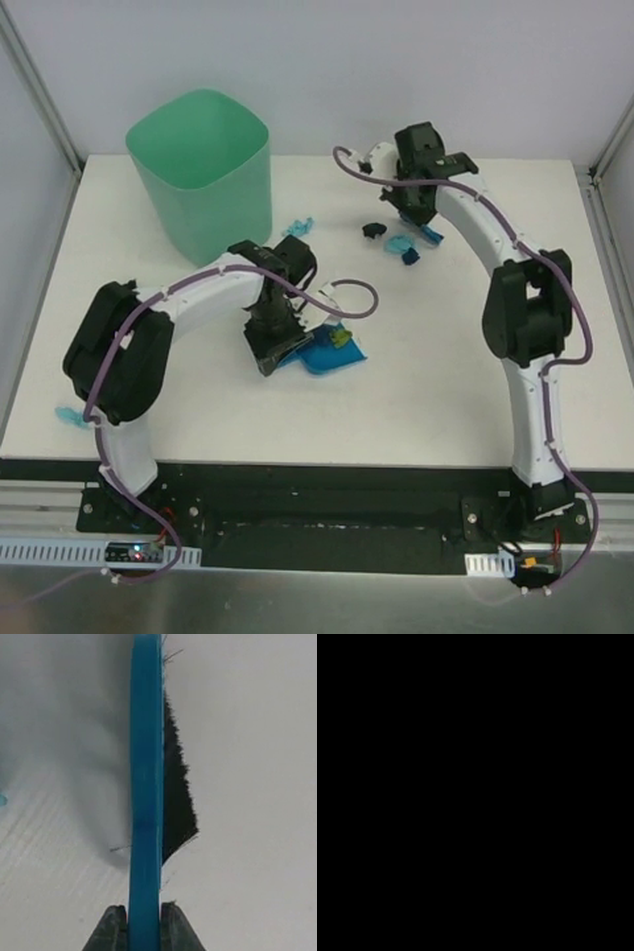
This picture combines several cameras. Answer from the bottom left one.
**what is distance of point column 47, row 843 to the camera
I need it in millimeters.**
227 mm

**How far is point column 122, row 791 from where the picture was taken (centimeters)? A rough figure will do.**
23 cm

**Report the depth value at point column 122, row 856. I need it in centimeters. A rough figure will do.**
24 cm

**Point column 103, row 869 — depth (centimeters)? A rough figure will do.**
24 cm

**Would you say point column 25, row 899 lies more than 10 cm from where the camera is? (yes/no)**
yes

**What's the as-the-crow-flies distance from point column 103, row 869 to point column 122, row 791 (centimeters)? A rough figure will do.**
4 cm

